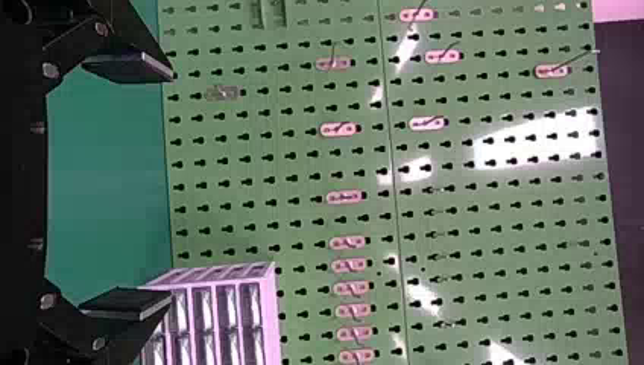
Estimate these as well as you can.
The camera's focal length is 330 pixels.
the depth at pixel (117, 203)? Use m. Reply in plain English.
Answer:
The camera is 0.530 m from pixel (117, 203).
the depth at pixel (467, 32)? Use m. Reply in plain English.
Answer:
The camera is 0.747 m from pixel (467, 32).
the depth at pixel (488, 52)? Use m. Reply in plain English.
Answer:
The camera is 0.747 m from pixel (488, 52).
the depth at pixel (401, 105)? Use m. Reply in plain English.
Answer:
The camera is 0.756 m from pixel (401, 105).
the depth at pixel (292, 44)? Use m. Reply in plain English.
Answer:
The camera is 0.736 m from pixel (292, 44).
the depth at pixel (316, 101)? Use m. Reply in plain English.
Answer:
The camera is 0.733 m from pixel (316, 101).
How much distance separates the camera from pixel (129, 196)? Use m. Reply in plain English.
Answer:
Looks like 0.568 m.
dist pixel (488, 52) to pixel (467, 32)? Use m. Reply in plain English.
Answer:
0.067 m or so.
